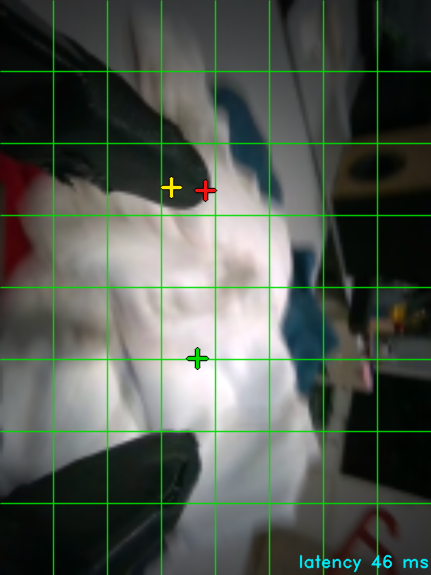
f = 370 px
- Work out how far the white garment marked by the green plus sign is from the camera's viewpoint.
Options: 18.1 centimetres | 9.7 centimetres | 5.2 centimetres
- 18.1 centimetres
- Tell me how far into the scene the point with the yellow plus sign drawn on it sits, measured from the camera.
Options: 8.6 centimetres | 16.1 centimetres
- 8.6 centimetres
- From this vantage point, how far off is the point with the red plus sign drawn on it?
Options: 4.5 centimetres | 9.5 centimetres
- 9.5 centimetres
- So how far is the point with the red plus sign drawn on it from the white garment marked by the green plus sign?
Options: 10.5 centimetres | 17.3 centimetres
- 10.5 centimetres
